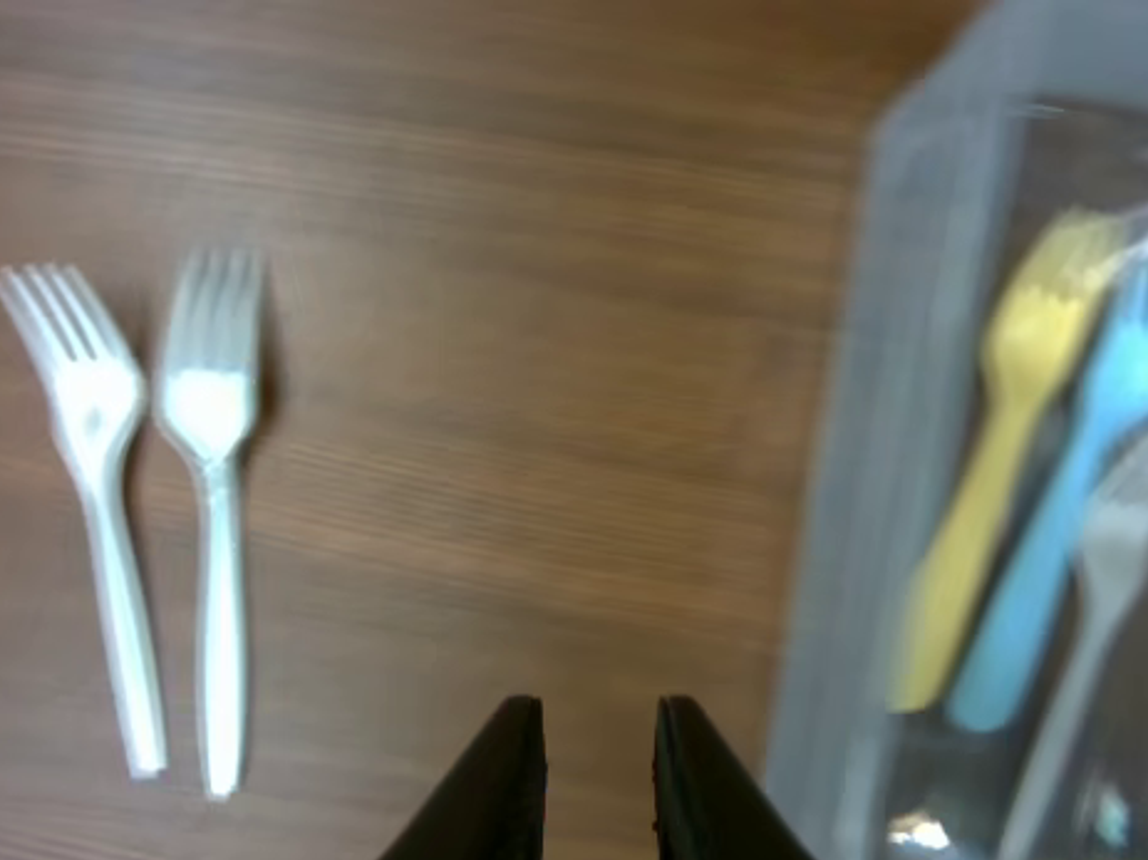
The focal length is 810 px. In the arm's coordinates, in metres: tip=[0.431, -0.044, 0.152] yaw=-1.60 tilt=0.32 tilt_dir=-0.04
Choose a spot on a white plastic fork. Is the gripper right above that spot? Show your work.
White plastic fork: at (88, 368)
Where the gripper would land: (604, 486)
Error right in the image ≈ -0.161 m
Error up in the image ≈ 0.036 m
Image right, in the arm's axes = (cos(yaw), sin(yaw)) = (cos(-1.60), sin(-1.60)) = (-0.029, -1.000)
Image up, in the arm's axes = (-sin(yaw), cos(yaw)) = (1.000, -0.029)
Move = error right · image right + error up · image up = -0.161 · (-0.029, -1.000) + 0.036 · (1.000, -0.029) = (0.041, 0.160) m
Target = tip + move = (0.431, -0.044) + (0.041, 0.160) = (0.472, 0.116) m
Length of the move = √(0.041² + 0.160²) = 0.165 m
Lined up (within 0.02 m)? 0.165 ≥ 0.02, so no
